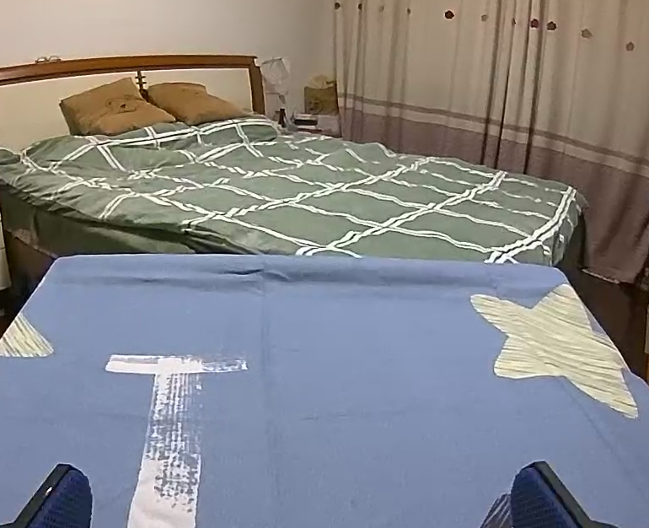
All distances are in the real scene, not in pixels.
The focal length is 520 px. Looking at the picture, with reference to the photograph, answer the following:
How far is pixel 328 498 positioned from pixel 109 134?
7.067ft

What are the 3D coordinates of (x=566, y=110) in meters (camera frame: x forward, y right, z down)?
(2.797, 1.455, -0.959)

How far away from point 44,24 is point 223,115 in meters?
1.07

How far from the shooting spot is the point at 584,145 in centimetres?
277.9

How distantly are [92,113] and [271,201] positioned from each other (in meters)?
1.23

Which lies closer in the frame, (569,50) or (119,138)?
(119,138)

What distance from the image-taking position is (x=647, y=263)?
2.67 metres

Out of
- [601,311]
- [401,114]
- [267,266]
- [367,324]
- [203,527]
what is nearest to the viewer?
[203,527]

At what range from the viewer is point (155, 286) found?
53.3 cm

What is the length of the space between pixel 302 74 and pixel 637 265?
8.521 feet

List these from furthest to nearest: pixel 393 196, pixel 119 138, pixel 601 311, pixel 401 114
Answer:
1. pixel 401 114
2. pixel 601 311
3. pixel 119 138
4. pixel 393 196

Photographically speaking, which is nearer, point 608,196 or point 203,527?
point 203,527

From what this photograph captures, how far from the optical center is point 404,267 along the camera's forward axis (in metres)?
0.60

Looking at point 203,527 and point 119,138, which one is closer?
point 203,527

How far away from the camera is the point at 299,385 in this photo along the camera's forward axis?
1.333 feet

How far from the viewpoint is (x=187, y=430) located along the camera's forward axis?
34.2 centimetres

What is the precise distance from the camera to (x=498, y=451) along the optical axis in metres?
0.34

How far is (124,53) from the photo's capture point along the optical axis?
2445 mm

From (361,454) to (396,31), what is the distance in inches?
134.99

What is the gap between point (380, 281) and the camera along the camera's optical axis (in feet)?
1.92

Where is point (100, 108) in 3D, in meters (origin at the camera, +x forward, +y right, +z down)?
(2.224, -1.039, -0.764)

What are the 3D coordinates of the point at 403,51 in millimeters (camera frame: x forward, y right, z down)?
(3274, 538, -1445)

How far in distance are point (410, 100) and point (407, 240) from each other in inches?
91.97
